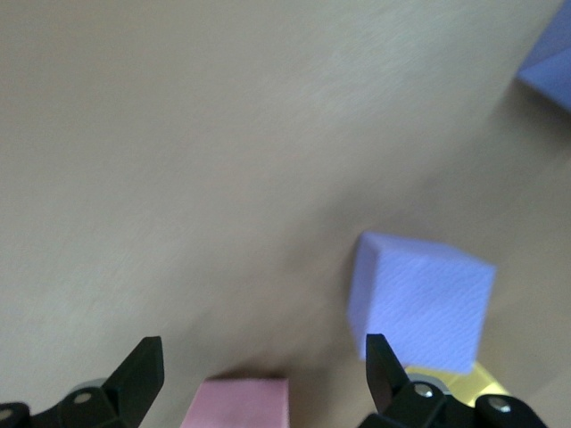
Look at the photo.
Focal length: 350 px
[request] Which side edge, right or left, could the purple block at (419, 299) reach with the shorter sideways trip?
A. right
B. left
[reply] A
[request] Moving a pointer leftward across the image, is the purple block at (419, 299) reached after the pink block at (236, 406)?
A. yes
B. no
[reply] B
